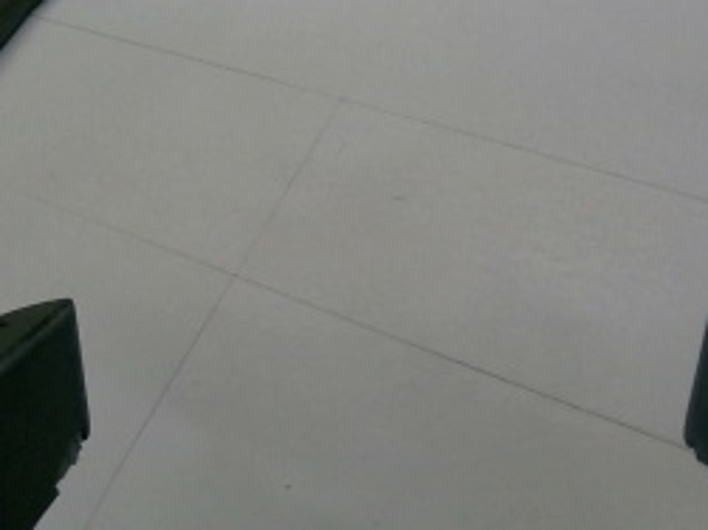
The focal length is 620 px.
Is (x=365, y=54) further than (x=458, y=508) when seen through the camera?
Yes

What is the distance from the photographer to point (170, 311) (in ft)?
0.699

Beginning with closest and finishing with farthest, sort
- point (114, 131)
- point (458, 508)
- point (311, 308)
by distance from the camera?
1. point (458, 508)
2. point (311, 308)
3. point (114, 131)

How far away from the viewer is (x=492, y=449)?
0.601 feet

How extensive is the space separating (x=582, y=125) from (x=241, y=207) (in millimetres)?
137

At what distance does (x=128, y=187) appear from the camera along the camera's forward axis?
24.3 cm

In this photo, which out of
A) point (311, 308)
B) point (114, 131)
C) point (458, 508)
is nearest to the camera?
point (458, 508)

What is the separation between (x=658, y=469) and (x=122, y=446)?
16.2cm

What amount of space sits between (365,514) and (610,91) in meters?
0.191

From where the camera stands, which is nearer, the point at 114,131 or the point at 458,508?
the point at 458,508

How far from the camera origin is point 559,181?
23.3 centimetres

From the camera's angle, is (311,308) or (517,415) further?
(311,308)

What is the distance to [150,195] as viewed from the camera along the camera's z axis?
0.787ft

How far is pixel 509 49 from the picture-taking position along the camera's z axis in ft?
0.886

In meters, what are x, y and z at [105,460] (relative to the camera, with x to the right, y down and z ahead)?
(-0.078, 0.062, 0.187)

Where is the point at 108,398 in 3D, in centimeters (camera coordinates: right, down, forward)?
(-8.1, 4.4, 19.7)

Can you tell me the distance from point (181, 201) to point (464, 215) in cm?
10.8

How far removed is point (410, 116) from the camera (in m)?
0.253

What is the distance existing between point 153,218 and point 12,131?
3.44 inches

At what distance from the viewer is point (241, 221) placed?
231 mm

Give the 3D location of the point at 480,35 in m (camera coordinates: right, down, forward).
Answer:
(0.055, -0.101, 0.276)

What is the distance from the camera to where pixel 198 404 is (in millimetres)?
195

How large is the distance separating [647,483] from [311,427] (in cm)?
9.9
